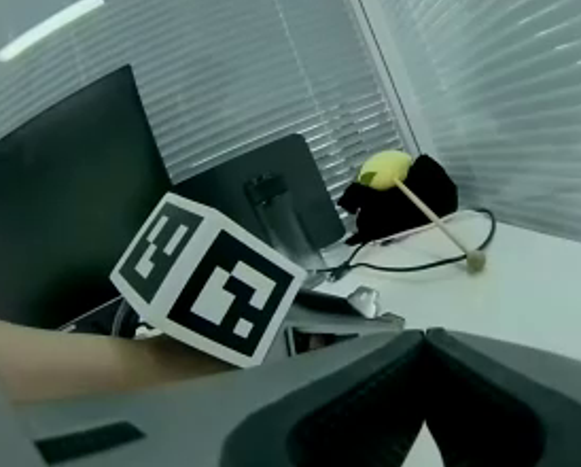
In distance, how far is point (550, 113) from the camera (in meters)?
0.263

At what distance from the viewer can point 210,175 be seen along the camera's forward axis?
0.636m

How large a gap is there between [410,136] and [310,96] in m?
0.241

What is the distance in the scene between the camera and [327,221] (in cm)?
65.4

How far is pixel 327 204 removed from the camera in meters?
0.647

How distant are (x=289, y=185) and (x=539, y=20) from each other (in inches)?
20.21

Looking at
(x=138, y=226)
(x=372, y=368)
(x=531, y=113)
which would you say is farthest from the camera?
(x=138, y=226)

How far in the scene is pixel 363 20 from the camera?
0.609 meters

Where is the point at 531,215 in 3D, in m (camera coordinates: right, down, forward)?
(0.355, -0.016, 0.390)

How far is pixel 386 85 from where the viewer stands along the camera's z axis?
2.102 feet

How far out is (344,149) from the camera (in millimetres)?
694

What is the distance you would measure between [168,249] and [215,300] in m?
0.034

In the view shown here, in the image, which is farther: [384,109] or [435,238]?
[384,109]

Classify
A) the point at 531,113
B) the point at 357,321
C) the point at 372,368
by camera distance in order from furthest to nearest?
the point at 531,113
the point at 357,321
the point at 372,368

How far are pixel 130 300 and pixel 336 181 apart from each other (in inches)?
23.31

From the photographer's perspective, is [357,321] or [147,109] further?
[147,109]

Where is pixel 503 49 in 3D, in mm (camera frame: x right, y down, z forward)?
(247, -226, 288)

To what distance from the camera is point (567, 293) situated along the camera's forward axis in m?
0.202

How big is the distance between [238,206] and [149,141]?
199mm

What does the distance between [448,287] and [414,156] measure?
421 mm

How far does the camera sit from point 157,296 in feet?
0.500

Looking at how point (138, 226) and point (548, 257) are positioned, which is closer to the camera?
point (548, 257)

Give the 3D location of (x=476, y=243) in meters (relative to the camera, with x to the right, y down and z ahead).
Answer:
(0.236, 0.020, 0.372)
